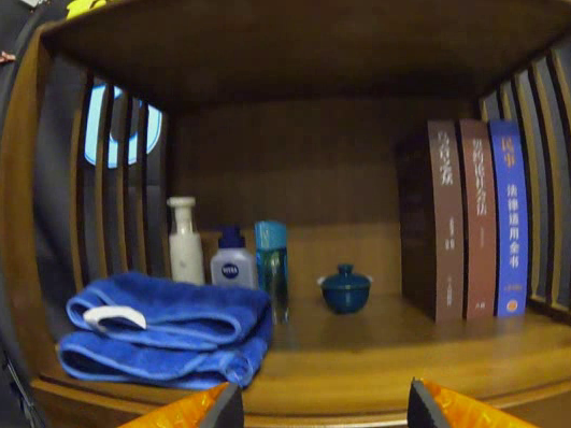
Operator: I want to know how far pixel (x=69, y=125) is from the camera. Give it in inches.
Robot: Around 42.6 in.
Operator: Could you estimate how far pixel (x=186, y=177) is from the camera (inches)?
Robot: Around 27.3 in.
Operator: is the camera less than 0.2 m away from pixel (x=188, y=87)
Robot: Nope.
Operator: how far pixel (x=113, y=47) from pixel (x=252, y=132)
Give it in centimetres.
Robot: Around 35.5 cm.
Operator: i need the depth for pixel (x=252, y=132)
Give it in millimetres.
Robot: Around 684 mm.
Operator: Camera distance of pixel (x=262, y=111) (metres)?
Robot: Around 0.683 m.
